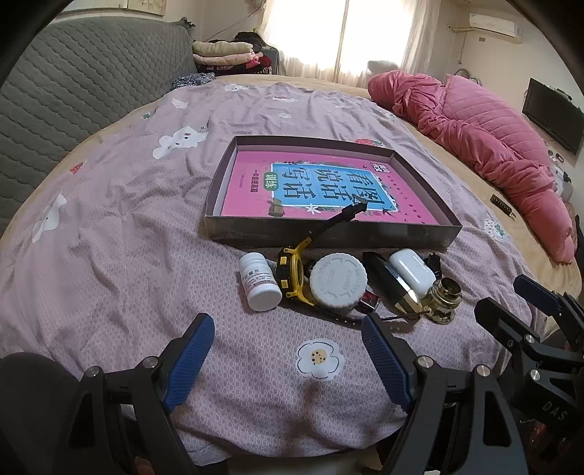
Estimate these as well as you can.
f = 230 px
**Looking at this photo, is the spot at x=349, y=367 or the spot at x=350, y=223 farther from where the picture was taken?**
the spot at x=350, y=223

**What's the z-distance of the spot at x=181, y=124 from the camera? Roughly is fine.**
17 inches

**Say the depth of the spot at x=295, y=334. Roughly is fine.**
7 inches

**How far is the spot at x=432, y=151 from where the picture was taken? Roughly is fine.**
22 inches

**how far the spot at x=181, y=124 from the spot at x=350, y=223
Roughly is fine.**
19 inches

